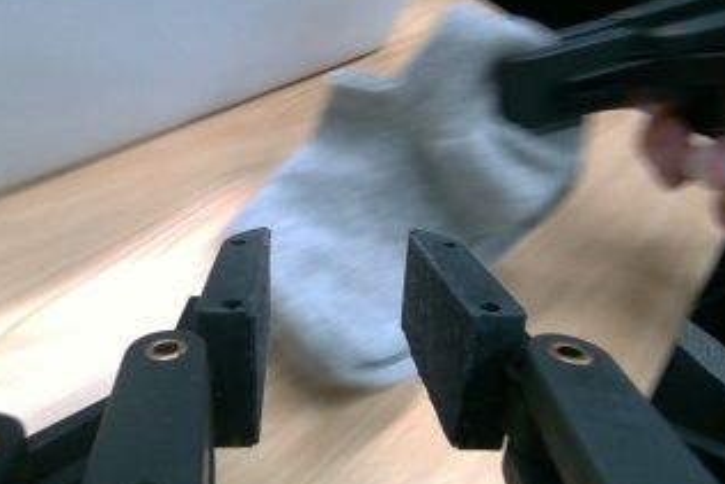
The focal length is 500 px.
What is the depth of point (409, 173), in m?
0.176
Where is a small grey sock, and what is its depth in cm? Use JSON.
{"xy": [414, 159], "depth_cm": 17.4}
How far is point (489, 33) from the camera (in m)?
0.155
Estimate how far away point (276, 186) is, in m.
0.188
